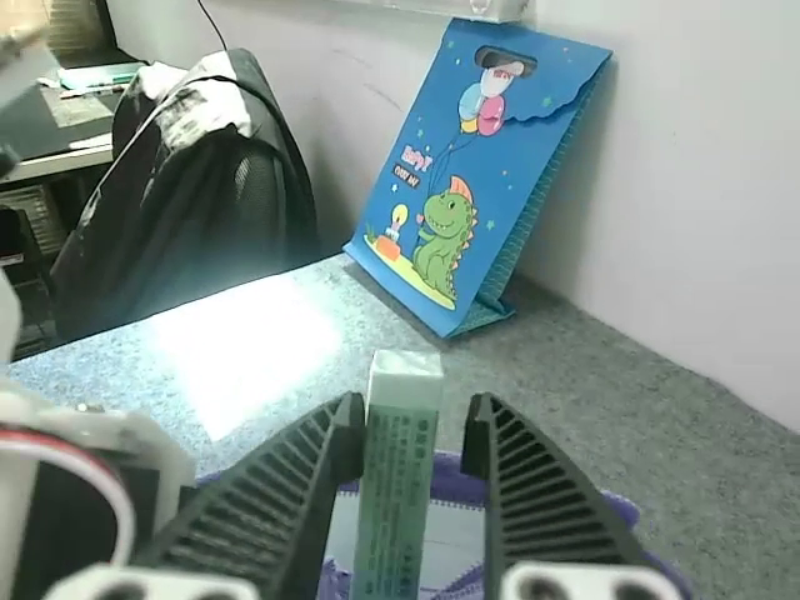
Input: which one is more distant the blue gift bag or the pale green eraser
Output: blue gift bag
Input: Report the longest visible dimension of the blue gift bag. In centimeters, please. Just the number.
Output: 28
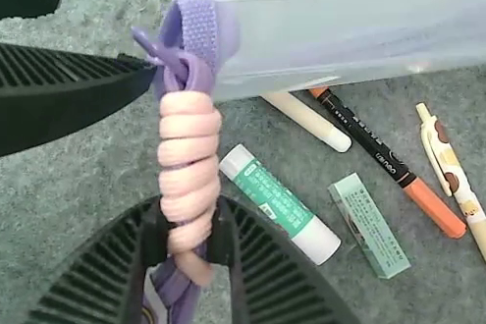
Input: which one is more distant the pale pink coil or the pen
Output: pen
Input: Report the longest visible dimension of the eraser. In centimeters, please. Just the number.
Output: 6
